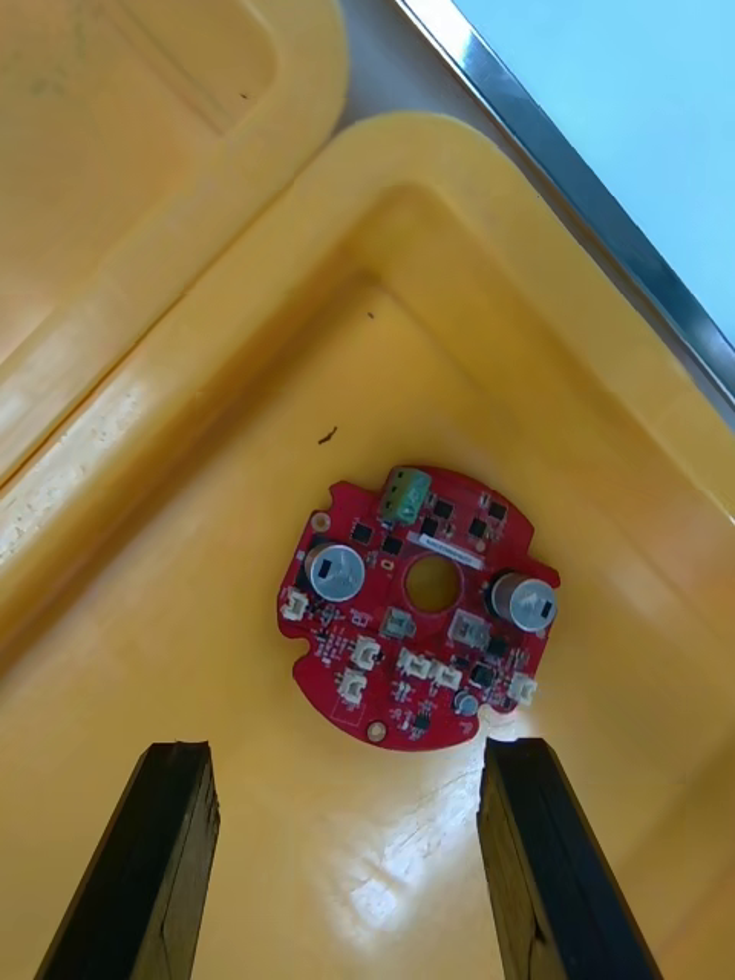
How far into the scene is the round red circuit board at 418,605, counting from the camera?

approximately 198 mm

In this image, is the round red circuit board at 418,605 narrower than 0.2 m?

yes

